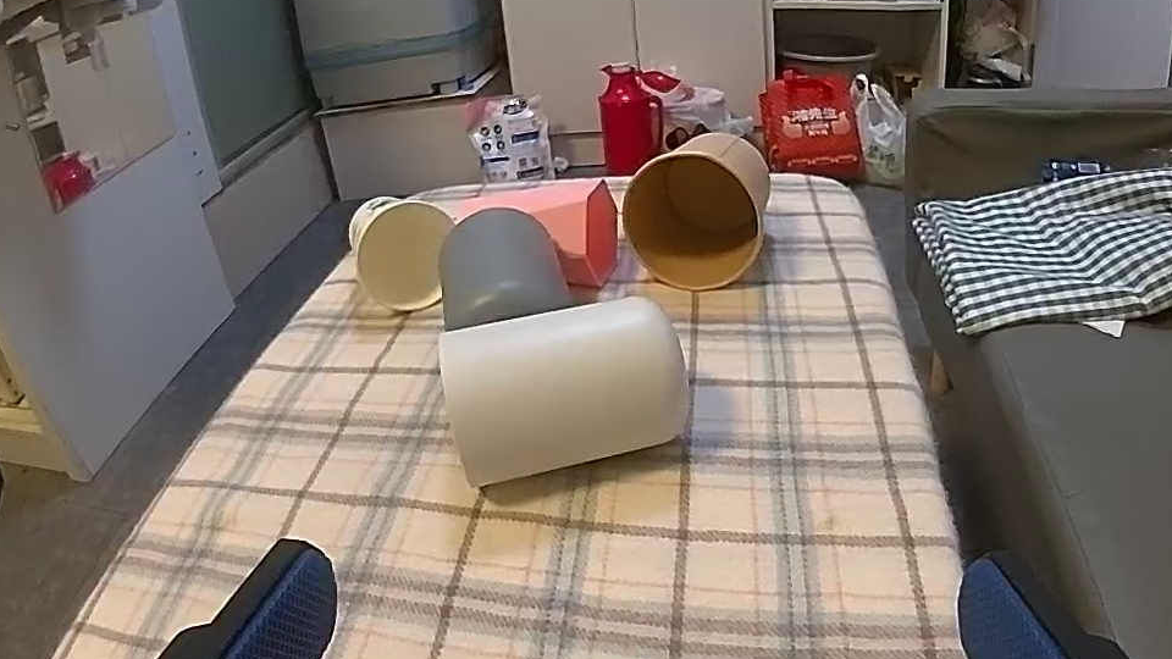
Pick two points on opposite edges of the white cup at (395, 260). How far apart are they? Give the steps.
True size ~ 7.1 cm
Edges: (388, 308), (405, 199)
Size in the image = sqrt((405 - 388)**2 + (308 - 199)**2) = 110 px
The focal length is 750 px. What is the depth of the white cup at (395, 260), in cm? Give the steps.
Distance = focal length * true size / size in the image = 750 * 7.1 / 110 = 48.4 cm
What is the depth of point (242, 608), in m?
0.081
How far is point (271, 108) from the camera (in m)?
1.769
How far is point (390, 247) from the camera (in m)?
0.456
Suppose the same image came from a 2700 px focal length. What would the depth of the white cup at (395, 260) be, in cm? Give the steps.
Distance = focal length * true size / size in the image = 2700 * 7.1 / 110 = 174.3 cm
